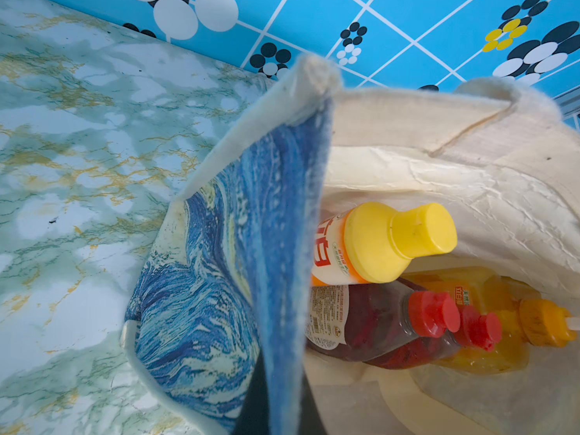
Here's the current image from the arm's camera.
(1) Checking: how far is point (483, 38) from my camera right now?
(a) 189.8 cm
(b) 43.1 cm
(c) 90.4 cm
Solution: b
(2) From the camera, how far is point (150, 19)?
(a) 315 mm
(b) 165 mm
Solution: a
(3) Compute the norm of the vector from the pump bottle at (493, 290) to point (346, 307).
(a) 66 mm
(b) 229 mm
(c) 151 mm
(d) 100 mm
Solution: c
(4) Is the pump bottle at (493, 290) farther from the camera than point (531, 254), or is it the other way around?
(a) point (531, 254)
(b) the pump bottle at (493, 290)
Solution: b
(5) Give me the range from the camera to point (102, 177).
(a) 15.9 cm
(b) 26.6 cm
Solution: b
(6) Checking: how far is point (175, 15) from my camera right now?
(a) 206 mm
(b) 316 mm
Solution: b
